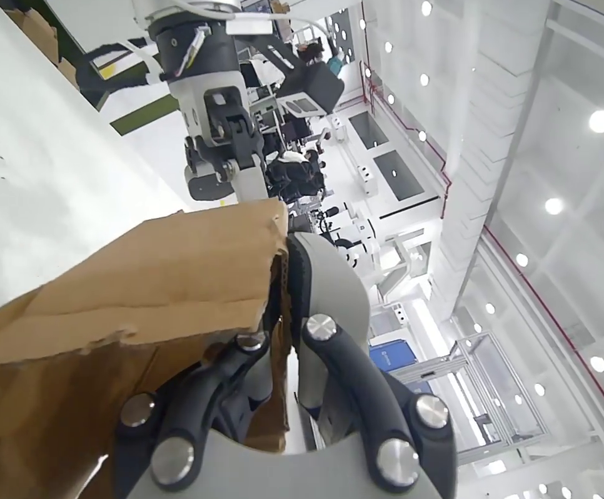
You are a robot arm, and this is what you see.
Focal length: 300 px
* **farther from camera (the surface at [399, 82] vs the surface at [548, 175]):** surface at [399, 82]
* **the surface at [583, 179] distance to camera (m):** 4.24
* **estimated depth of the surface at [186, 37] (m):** 0.21
